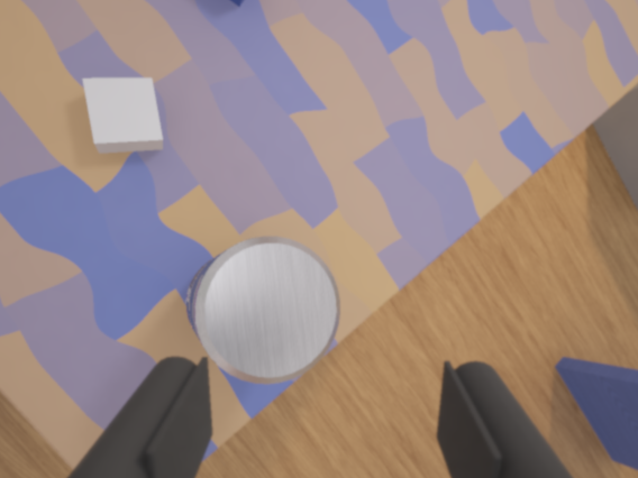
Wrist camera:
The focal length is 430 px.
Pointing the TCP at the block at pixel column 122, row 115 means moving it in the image up.
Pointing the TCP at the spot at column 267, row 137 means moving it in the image up.
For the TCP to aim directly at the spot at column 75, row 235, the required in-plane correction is 16 cm left and 1 cm up.
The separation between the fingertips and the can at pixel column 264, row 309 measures 10 cm.
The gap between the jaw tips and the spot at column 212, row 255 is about 21 cm.
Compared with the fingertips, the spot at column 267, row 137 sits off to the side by 5 cm left.
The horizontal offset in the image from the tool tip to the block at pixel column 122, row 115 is 13 cm left.
